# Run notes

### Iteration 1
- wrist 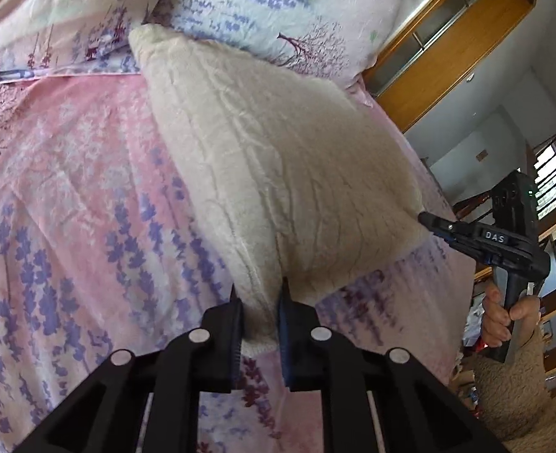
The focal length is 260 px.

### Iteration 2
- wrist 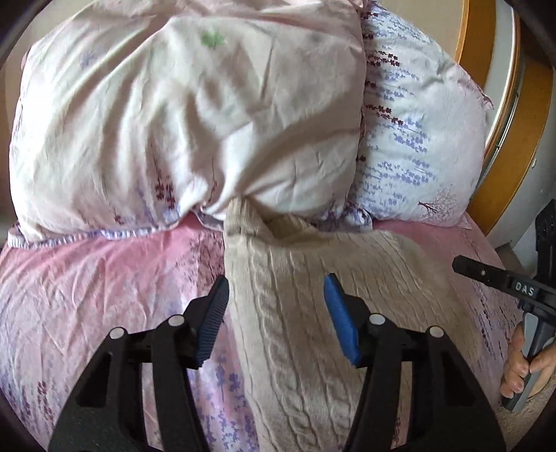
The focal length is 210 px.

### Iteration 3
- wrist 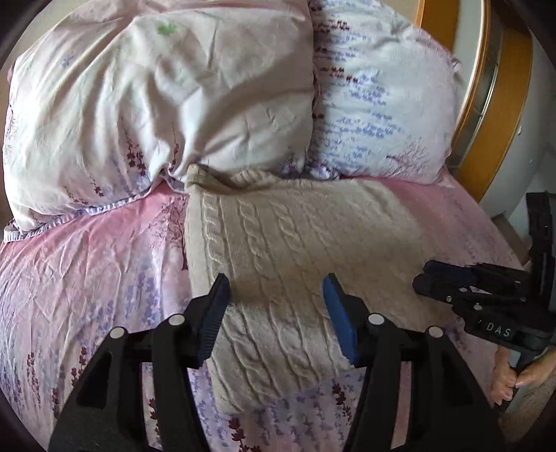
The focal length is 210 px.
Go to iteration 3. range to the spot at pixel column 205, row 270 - 12.5 centimetres.
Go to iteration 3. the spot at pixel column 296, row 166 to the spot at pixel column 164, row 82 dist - 17.1 centimetres.
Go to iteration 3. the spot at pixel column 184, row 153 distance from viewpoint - 18.0 centimetres.
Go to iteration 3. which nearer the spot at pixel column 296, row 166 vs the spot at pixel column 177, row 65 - The spot at pixel column 177, row 65.
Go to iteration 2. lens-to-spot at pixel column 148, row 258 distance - 16.7 centimetres.
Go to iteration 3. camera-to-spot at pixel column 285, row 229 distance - 15.7 centimetres.
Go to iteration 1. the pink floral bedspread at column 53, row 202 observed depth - 9.4 centimetres.
